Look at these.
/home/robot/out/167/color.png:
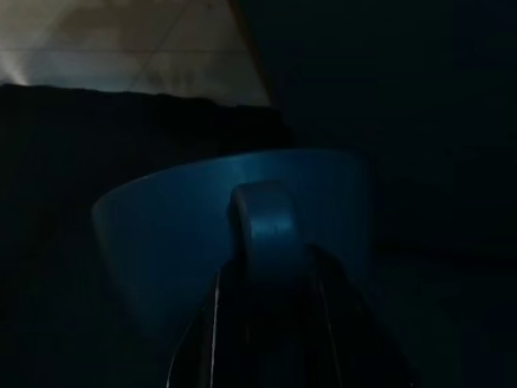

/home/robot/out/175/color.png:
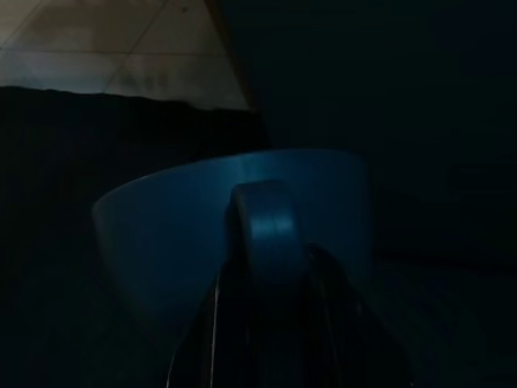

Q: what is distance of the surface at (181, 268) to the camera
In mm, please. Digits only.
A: 114
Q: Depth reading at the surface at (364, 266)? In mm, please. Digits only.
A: 140
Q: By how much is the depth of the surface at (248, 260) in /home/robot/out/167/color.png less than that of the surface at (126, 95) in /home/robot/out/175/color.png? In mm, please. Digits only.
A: 1050
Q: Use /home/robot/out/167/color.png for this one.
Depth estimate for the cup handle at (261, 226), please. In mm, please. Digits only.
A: 92
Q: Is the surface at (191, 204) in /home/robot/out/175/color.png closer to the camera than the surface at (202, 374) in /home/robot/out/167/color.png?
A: no
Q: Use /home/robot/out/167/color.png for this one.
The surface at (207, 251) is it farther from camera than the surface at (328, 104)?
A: no
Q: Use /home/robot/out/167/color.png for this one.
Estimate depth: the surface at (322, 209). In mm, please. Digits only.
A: 123
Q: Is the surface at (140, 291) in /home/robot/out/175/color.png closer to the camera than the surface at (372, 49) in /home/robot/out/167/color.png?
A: yes
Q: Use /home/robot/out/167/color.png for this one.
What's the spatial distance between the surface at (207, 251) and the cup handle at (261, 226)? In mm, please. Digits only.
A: 22
